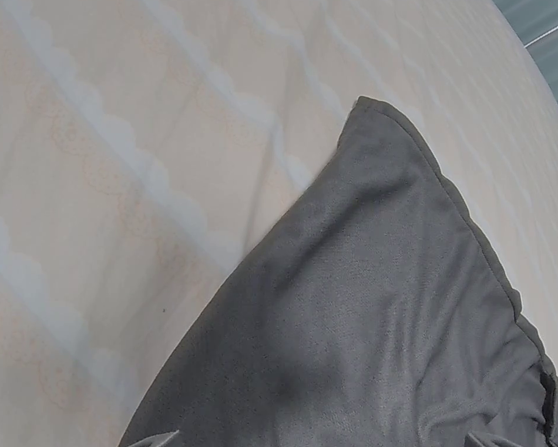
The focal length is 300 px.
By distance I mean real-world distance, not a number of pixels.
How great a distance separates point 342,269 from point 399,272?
0.05 m

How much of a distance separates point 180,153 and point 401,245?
0.15 meters

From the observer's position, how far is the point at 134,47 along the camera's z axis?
17.3cm

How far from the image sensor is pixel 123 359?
117 millimetres

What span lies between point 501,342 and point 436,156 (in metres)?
0.19

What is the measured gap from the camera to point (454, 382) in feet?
0.60

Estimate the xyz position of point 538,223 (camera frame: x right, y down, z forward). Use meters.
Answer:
(0.380, -0.019, 0.359)

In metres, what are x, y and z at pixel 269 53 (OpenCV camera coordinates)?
(-0.009, -0.124, 0.216)

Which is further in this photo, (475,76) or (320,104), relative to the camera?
(475,76)

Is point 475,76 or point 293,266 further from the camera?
point 475,76

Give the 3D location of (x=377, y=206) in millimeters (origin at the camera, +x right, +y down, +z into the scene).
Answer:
(67, -13, 203)

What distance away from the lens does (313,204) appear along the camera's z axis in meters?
0.18

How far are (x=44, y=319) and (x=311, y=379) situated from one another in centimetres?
13.0

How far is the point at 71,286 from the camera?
4.71 inches

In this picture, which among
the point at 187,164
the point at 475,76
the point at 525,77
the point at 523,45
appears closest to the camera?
the point at 187,164

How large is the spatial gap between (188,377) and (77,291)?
6.2 centimetres

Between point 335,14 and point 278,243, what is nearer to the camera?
point 278,243

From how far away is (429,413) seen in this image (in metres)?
0.17

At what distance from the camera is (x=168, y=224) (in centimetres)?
14.8

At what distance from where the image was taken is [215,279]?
0.15 m

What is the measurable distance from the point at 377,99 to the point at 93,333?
26.7 centimetres

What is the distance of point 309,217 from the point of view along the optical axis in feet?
0.58

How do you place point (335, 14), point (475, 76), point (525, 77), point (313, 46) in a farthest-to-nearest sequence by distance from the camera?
point (525, 77) > point (475, 76) > point (335, 14) > point (313, 46)
